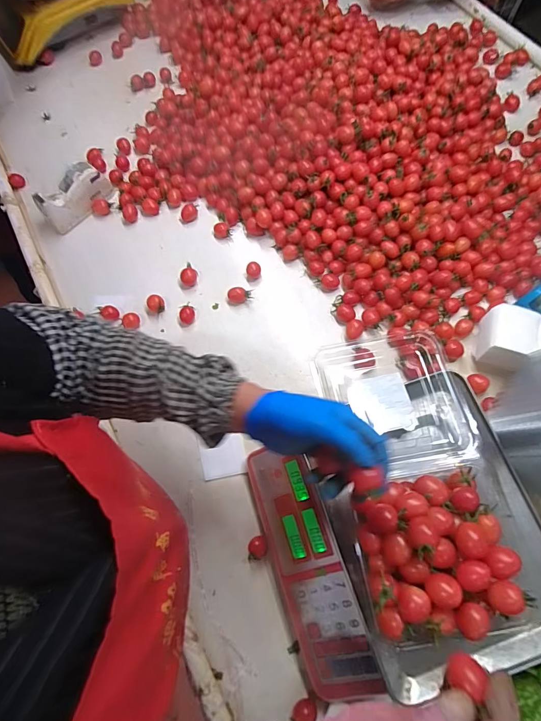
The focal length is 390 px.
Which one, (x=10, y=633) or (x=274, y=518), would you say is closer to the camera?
(x=10, y=633)

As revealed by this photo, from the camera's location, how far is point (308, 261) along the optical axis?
2.359ft

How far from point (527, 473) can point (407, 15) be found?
1.118m

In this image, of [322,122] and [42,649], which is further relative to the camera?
[322,122]

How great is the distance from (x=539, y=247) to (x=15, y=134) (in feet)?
3.597

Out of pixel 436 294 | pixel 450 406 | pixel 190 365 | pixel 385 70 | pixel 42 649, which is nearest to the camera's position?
pixel 42 649

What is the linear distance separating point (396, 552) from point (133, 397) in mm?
320

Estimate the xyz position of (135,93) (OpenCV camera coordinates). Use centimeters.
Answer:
(-31.3, -61.8, 89.2)

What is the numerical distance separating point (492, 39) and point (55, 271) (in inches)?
43.85

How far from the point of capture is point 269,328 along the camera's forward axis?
695 mm

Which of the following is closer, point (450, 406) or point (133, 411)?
point (133, 411)

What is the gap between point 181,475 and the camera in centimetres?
60.2

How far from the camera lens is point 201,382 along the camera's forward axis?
37.9cm

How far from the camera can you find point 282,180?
2.407 feet

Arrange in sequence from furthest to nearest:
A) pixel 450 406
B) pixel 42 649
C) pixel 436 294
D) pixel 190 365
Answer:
pixel 436 294, pixel 450 406, pixel 190 365, pixel 42 649

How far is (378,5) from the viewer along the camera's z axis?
954 millimetres

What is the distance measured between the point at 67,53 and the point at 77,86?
0.239 ft

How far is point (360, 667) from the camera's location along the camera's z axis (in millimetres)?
456

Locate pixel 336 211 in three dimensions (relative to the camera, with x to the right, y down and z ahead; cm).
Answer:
(12.2, -27.4, 71.0)

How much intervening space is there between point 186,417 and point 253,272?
0.398 meters

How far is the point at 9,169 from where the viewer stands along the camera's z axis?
0.803 meters

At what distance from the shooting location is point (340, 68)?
0.782 meters

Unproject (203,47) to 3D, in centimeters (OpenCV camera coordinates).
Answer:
(-15.6, -73.1, 90.3)
